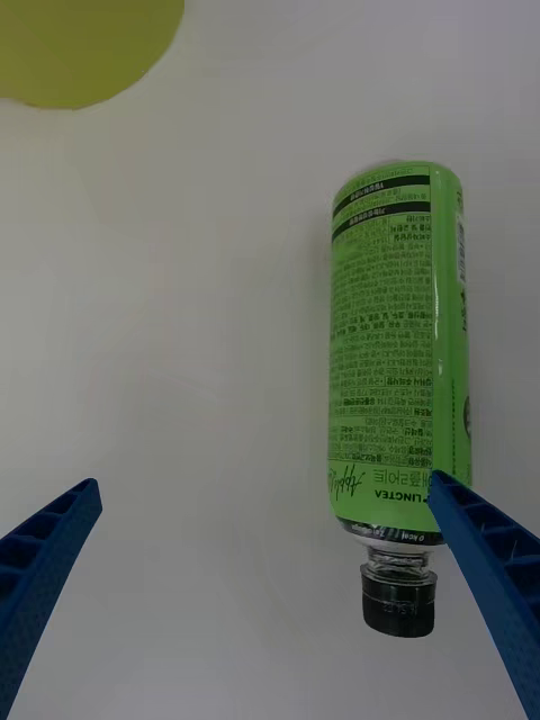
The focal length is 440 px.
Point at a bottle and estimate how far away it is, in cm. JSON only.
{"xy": [399, 349], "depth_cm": 18.3}
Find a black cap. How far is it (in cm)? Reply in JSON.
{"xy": [402, 609], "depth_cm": 18.0}
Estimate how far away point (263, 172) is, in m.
0.273
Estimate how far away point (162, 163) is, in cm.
28.5
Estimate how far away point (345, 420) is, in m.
0.191
